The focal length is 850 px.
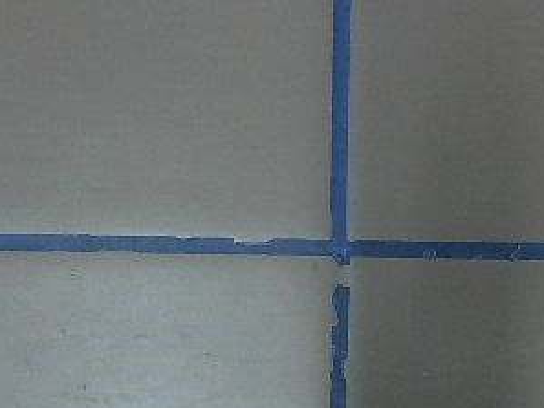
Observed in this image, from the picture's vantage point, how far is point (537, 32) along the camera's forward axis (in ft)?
1.655

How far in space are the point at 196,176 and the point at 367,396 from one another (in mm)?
166

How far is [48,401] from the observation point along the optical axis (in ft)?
1.671

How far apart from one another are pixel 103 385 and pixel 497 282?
0.799 feet

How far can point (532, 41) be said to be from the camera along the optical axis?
0.504 meters

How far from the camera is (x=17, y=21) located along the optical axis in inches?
20.39

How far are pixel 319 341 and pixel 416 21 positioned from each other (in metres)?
0.199

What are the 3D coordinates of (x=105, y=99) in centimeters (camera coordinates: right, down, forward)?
(-9.9, -6.2, 51.4)

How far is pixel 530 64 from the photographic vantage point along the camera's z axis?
1.654ft

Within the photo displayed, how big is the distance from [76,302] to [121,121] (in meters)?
0.112

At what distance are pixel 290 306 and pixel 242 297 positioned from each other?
1.14 inches

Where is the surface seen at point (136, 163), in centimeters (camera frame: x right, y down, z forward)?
(-8.1, -2.4, 51.2)

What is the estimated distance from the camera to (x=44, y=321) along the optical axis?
20.12 inches

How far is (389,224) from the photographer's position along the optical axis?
504mm

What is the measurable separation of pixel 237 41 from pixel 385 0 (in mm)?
91

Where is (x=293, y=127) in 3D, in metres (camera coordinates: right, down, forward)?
(0.013, -0.046, 0.509)

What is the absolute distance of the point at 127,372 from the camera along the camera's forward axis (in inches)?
19.99

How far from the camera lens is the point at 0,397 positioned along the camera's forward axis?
1.675 ft
